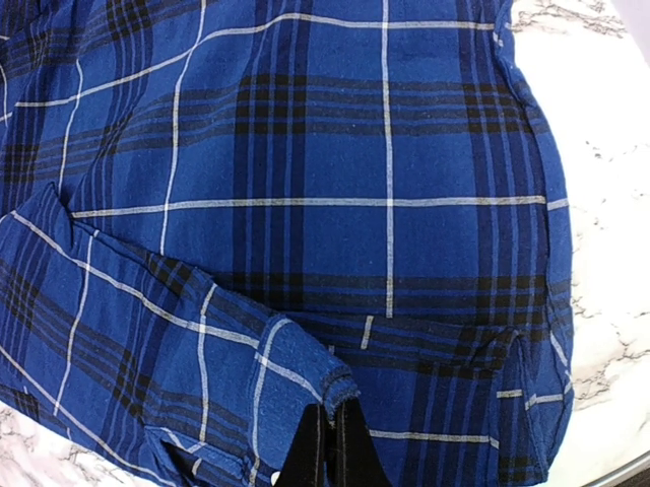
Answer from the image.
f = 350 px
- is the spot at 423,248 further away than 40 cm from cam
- nope
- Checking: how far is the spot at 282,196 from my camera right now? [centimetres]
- 18.0 cm from the camera.
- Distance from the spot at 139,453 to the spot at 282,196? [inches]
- That's roughly 7.1 in.
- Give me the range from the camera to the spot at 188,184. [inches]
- Looks like 7.3 in.
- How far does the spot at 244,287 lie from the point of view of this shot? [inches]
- Roughly 7.1 in from the viewpoint.
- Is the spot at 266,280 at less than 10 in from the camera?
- yep
